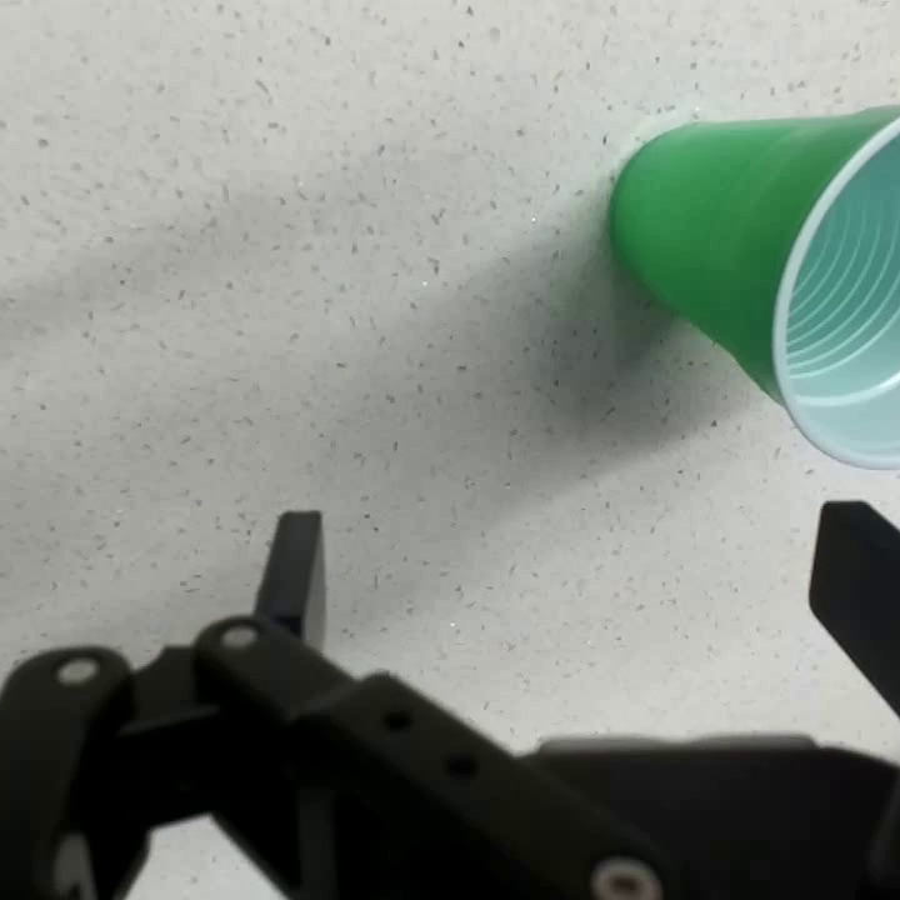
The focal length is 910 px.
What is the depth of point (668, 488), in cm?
36.8
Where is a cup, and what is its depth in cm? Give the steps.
Position in the image: (715, 213)
Edges: (847, 114), (894, 467)
Size in pixels = sqrt((894 - 847)^2 + (467 - 114)^2) = 356 px
Actual size: about 8.8 cm
Depth = focal length * actual size / size in pixels = 910 * 8.8 / 356 = 22.5 cm
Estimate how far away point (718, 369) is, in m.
0.352
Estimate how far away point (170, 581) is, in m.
0.328
